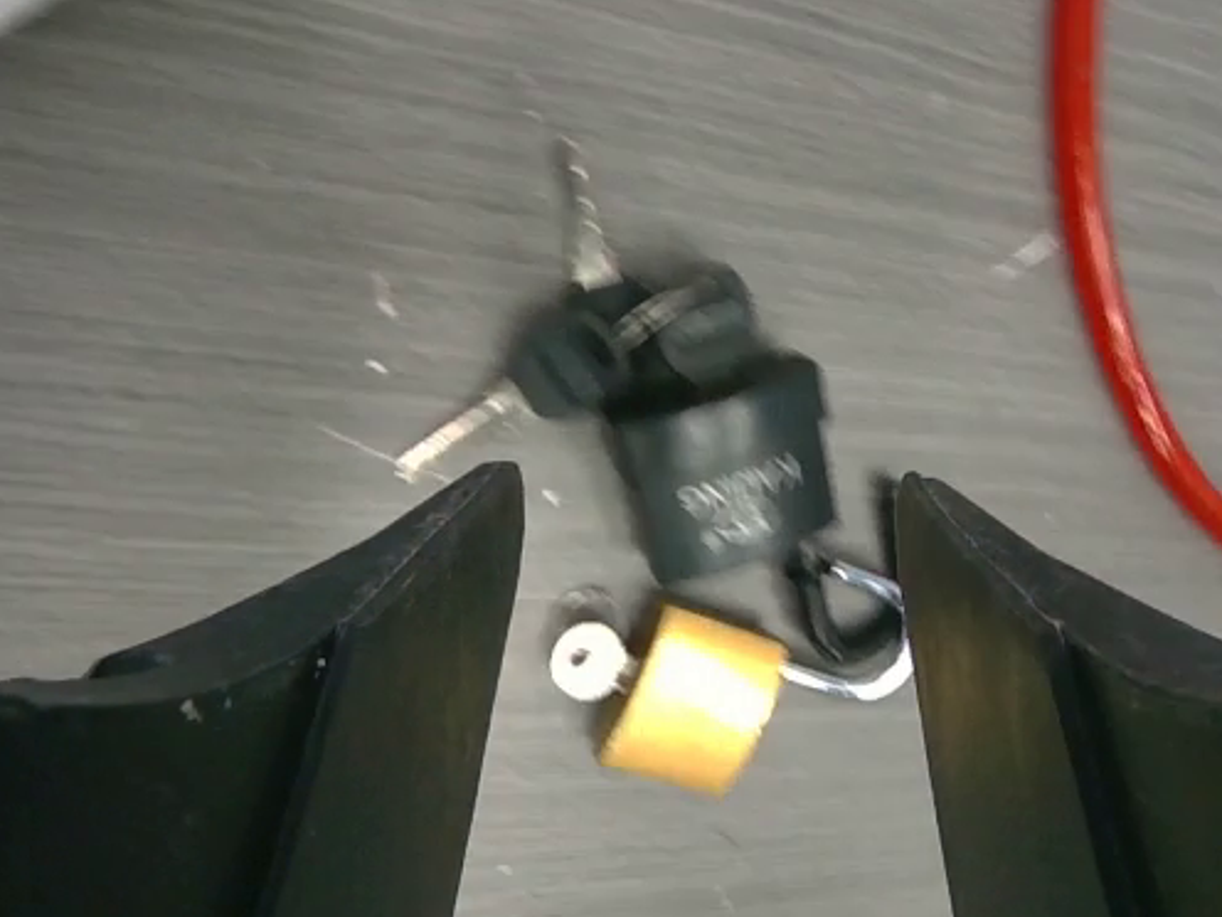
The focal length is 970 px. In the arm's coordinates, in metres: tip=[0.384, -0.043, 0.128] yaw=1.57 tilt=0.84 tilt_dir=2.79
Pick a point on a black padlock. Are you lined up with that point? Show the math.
Black padlock: at (723, 464)
Where the gripper would land if lowered vertically: (569, 402)
Offset right in the image ≈ 0.035 m
Offset up in the image ≈ -0.015 m
Image right, in the arm's axes = (cos(yaw), sin(yaw)) = (cos(1.57), sin(1.57)) = (0.001, 1.000)
Image up, in the arm's axes = (-sin(yaw), cos(yaw)) = (-1.000, 0.001)
Move = offset right * image right + offset up * image up = 0.035 * (0.001, 1.000) + (-0.015) * (-1.000, 0.001) = (0.015, 0.035) m
New position = tip + move = (0.384, -0.043) + (0.015, 0.035) = (0.399, -0.008) m
Length of the move = sqrt(0.015^2 + 0.035^2) = 0.038 m
Lined up (within 0.02 m)? 0.038 >= 0.02, so no
